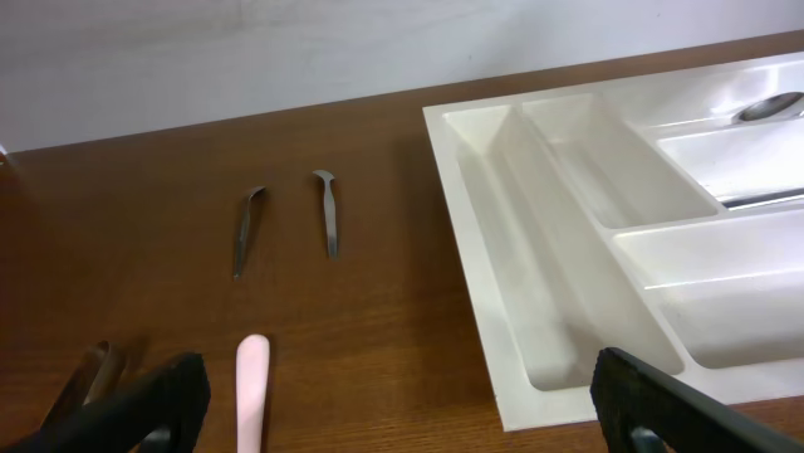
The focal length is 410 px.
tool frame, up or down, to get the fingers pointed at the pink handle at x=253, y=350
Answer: down
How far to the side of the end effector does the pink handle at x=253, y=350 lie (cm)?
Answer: 10.1 cm left
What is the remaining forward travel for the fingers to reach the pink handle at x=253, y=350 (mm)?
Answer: ~138 mm
